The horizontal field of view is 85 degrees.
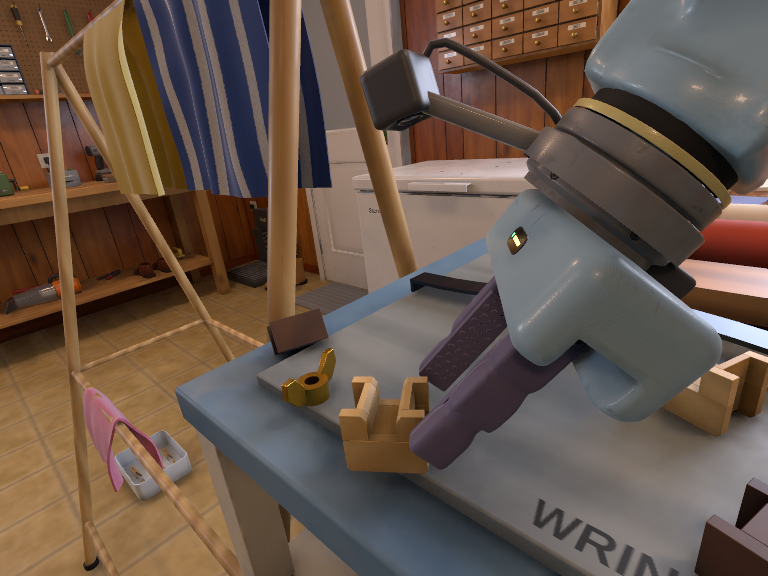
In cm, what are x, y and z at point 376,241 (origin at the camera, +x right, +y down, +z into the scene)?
(-3.1, -19.4, 174.9)

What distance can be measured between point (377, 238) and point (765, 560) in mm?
1654

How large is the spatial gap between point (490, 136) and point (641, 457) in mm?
148

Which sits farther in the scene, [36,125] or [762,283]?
[36,125]

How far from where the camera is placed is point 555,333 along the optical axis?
10.0 centimetres

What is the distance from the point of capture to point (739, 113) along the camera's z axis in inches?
4.55

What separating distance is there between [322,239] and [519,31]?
1824 millimetres

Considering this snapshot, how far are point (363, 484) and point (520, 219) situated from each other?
0.13 metres

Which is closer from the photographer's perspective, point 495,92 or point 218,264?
point 495,92

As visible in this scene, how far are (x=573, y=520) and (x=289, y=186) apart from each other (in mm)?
305

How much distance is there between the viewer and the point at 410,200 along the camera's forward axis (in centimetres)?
155.3

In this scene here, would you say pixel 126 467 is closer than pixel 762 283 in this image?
No

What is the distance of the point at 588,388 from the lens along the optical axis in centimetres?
11.8

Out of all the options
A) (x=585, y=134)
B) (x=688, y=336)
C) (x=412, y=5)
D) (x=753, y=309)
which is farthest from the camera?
(x=412, y=5)

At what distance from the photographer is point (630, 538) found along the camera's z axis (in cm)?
14.6

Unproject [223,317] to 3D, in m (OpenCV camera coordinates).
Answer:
(-1.022, 0.188, 2.672)

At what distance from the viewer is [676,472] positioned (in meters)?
0.17

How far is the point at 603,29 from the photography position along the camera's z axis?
1432 mm

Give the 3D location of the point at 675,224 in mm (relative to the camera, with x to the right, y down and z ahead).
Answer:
(89, -19, 129)

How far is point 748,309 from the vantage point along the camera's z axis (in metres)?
0.25

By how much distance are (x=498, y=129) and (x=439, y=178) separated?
1318mm

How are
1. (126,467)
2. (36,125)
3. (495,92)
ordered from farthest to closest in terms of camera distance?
(36,125)
(495,92)
(126,467)

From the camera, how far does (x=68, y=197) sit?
2.27 meters
